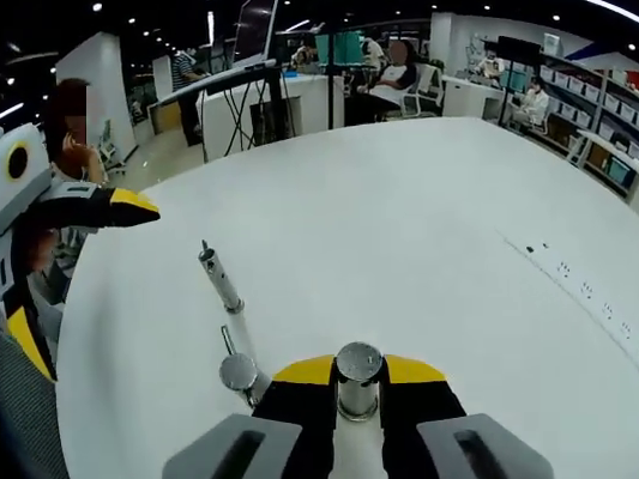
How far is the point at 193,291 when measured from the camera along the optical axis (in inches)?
8.79

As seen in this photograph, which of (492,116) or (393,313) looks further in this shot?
(492,116)

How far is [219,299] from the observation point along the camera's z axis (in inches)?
8.47

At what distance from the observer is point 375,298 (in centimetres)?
20.4

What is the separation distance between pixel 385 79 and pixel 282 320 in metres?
2.45

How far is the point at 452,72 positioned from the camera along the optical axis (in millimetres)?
3898

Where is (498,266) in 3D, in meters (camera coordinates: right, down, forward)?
(0.183, 0.027, 0.214)

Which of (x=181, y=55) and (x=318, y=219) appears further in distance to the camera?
(x=181, y=55)

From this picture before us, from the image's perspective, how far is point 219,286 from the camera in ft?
0.60

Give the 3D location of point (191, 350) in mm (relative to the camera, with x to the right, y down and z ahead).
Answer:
(-108, 89, 176)

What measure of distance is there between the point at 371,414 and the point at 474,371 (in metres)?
0.08

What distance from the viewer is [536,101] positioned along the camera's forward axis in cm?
212.6

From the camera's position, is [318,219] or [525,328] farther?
[318,219]

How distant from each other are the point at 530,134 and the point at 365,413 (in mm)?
4273

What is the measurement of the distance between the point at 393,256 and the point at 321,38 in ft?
5.89

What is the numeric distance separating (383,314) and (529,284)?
163 mm

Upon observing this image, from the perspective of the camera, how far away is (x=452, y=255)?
0.764 ft

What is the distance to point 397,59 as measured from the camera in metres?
1.88

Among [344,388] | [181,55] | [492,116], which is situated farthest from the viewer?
[492,116]

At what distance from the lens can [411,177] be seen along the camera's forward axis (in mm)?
361

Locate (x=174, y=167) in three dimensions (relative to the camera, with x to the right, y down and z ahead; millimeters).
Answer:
(-1625, -800, 2409)

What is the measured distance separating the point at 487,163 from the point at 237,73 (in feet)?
1.78

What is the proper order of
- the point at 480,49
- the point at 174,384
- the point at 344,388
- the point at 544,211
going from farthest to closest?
1. the point at 480,49
2. the point at 544,211
3. the point at 174,384
4. the point at 344,388
